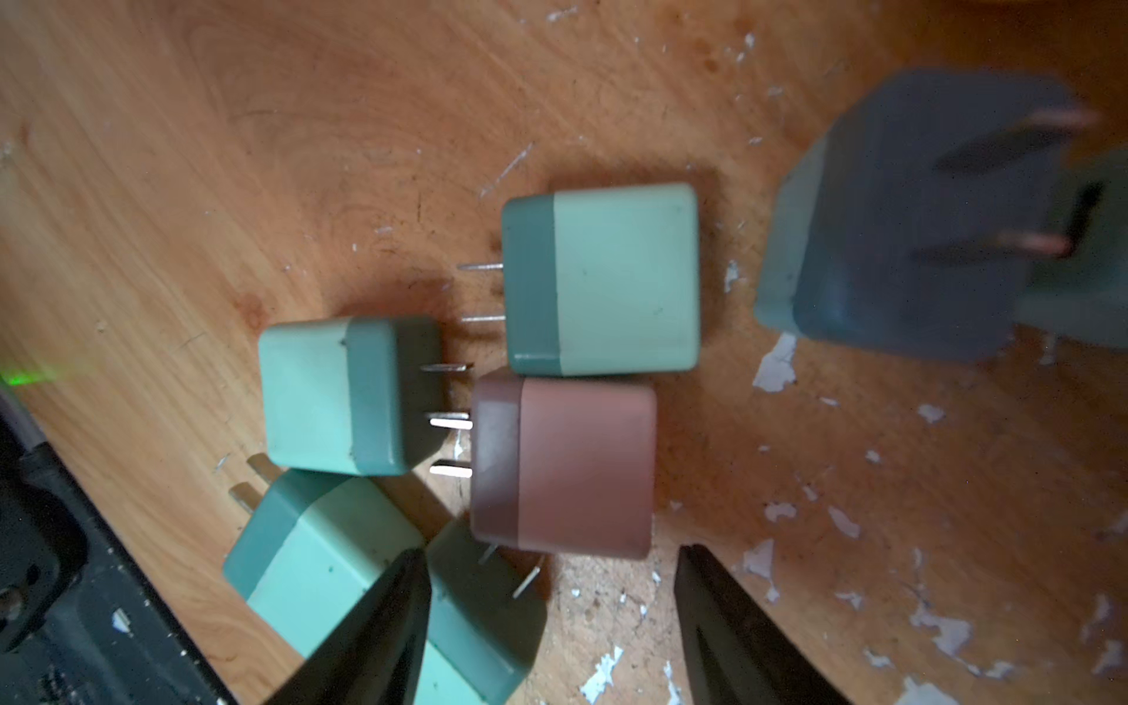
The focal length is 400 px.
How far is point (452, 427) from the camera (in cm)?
12.8
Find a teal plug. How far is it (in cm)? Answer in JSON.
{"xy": [601, 248], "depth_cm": 8.9}
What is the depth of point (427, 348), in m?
0.115
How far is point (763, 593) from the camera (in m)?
0.112
